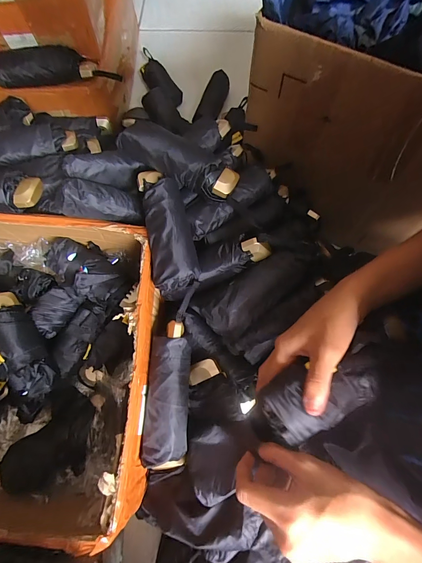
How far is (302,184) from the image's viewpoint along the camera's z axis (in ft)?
1.66

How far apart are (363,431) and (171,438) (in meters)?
0.22

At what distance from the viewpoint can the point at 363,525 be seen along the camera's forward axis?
226 mm

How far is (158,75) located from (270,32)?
51.0cm

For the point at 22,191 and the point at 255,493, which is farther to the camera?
the point at 22,191

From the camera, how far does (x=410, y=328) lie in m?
0.32

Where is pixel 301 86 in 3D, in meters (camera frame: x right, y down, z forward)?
(0.120, -0.258, 0.385)

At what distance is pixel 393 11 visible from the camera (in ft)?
1.13

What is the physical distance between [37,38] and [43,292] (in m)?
0.44

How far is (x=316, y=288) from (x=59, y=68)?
0.57 meters

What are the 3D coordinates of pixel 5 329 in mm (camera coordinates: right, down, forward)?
(-299, 70, 423)

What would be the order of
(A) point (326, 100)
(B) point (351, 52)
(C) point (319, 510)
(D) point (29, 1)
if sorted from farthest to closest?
(D) point (29, 1), (A) point (326, 100), (B) point (351, 52), (C) point (319, 510)

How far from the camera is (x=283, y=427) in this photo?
264 mm

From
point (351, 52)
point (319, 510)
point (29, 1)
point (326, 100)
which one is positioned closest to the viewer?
point (319, 510)

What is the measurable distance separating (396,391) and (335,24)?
41.7 centimetres

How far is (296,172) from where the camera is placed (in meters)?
0.49

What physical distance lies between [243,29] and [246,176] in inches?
29.00

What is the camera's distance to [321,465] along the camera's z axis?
255 mm

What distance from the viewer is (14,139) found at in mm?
478

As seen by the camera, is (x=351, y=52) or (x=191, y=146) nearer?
(x=351, y=52)

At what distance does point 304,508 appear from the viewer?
0.735 ft

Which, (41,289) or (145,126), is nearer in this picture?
(145,126)

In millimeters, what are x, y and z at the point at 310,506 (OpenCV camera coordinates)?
(77, 175, 226)
